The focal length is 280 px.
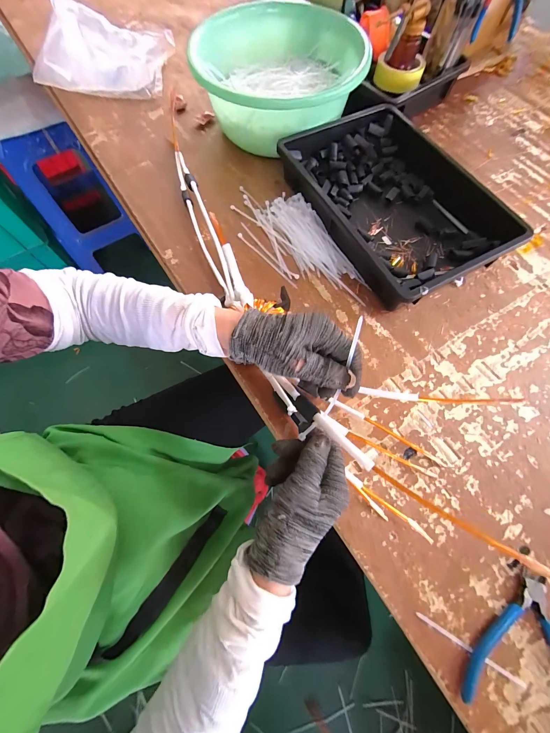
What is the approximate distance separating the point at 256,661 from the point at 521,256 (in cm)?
65.0

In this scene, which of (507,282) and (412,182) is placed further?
(412,182)

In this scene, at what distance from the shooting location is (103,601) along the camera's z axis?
31.7 cm

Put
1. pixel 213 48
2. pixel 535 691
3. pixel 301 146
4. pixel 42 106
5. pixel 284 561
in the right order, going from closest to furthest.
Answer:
pixel 284 561
pixel 535 691
pixel 301 146
pixel 213 48
pixel 42 106

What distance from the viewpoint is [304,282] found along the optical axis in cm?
45.0

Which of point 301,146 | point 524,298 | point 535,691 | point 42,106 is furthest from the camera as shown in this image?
point 42,106

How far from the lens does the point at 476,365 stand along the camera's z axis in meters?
0.398

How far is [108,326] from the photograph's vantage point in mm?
306

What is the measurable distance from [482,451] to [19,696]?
48.4 centimetres

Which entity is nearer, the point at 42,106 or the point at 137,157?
the point at 137,157

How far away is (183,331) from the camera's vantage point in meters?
0.282

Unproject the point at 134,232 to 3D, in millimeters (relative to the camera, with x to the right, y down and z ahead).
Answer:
(-611, -582, 1205)

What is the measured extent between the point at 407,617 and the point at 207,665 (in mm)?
209

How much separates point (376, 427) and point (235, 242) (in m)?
0.376

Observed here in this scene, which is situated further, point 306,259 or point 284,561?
point 306,259

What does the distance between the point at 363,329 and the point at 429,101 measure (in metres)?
0.630

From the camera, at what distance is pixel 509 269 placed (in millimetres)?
458

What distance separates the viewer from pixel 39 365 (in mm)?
1117

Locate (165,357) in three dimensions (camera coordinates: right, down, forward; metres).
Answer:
(-0.485, -0.040, 1.229)

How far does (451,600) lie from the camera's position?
30.0cm

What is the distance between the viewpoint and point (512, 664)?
27.9cm

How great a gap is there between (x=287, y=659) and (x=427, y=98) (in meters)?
1.144

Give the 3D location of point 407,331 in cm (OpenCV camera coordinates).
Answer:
(20.1, -5.3, 41.9)
